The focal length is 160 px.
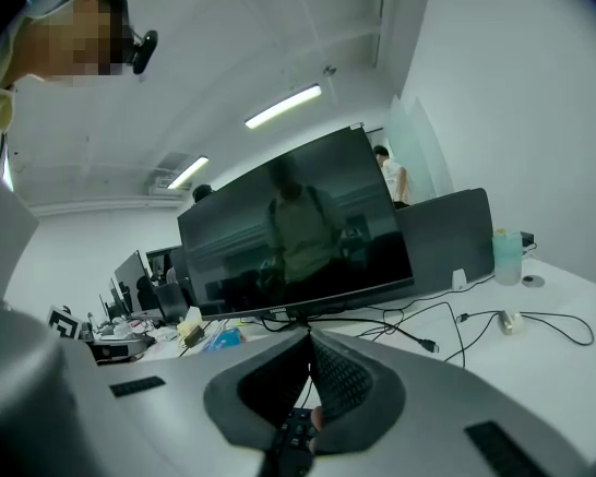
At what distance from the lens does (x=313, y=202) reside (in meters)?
0.335

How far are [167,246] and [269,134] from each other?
3.507 meters

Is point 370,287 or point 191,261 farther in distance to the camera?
point 191,261

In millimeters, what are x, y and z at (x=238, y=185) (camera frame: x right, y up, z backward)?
(-152, 136, -402)

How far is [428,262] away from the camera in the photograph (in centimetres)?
33.6

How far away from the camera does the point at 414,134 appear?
5.447 feet

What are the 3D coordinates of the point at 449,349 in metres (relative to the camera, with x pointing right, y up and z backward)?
(0.255, -0.188, -0.177)

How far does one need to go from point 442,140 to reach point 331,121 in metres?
1.858

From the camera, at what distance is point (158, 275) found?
3305mm

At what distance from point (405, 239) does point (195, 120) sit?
340.0 cm

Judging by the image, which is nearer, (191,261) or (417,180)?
(191,261)

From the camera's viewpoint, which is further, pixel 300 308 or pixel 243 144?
pixel 243 144

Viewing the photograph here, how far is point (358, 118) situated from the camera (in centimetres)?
236.1

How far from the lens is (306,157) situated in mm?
341

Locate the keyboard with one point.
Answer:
(290, 440)

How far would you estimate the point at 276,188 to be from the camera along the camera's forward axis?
364mm

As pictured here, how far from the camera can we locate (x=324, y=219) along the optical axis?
0.327 meters

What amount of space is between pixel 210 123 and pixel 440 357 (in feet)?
13.018
